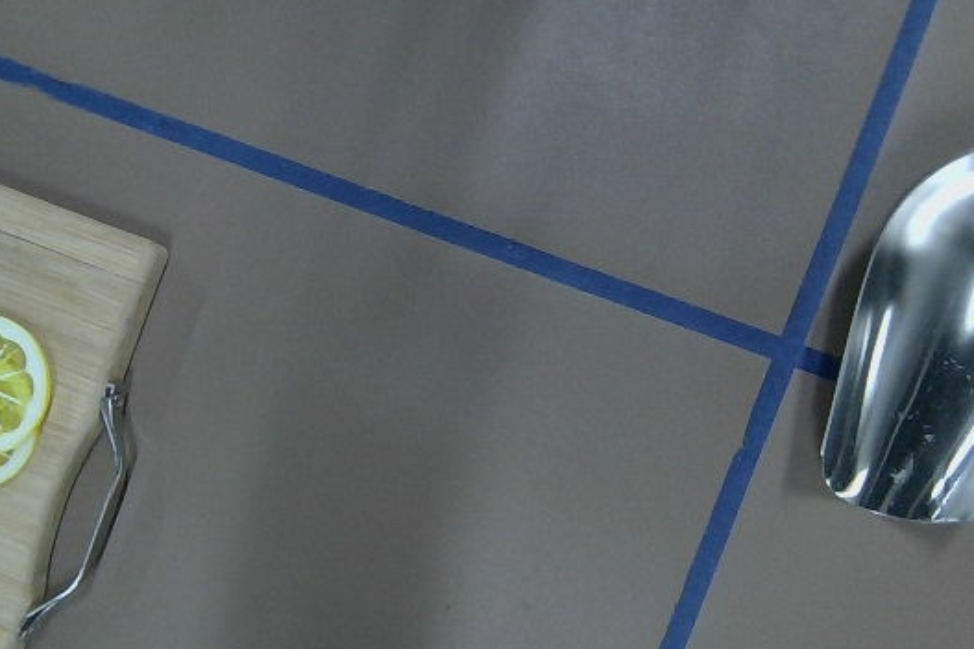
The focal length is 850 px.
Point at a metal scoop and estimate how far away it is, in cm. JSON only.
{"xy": [923, 442], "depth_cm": 32.7}
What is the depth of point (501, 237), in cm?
35.8
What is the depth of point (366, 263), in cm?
36.2
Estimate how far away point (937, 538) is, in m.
0.345
